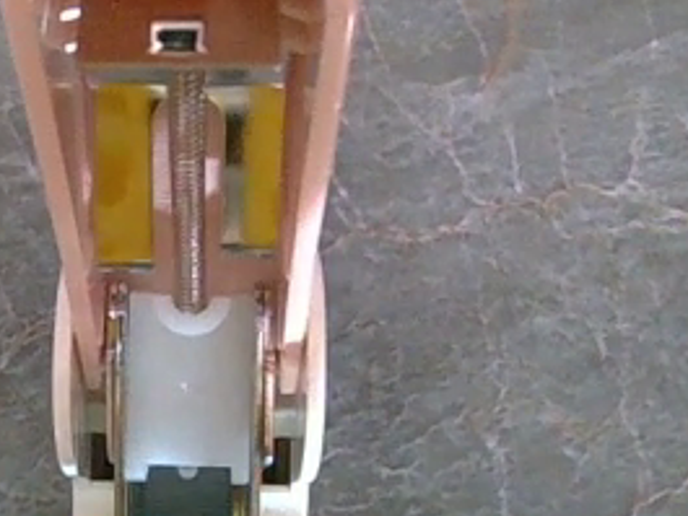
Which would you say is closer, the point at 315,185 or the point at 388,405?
the point at 315,185

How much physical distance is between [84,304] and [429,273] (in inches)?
1.98

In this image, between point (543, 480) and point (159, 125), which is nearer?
point (159, 125)

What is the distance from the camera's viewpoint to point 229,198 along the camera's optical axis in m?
0.08

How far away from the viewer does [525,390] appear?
130 mm

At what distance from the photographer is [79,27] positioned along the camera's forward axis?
6.3cm

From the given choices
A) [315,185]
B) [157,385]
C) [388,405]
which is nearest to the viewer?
[315,185]

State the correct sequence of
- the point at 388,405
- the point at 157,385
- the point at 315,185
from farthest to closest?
the point at 388,405 > the point at 157,385 > the point at 315,185

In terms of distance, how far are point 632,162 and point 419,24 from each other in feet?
0.10

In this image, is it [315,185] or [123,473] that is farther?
[123,473]

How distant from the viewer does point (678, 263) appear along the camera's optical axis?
13.1cm

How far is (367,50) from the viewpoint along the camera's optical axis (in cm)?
12.4

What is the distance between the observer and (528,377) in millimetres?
130

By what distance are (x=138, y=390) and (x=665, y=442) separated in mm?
67

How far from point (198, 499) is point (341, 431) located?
2.7cm

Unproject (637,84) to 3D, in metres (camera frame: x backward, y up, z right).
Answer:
(-0.129, 0.021, 0.035)

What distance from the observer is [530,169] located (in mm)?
128

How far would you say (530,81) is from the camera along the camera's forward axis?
0.416 feet

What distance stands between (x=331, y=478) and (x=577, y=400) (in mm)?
32

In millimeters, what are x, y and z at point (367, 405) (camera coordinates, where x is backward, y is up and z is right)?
(-128, -18, 2)

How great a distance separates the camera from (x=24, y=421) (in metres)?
0.12

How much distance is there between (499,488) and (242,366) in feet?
0.15

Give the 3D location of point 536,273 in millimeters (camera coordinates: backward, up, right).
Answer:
(-129, -2, 23)
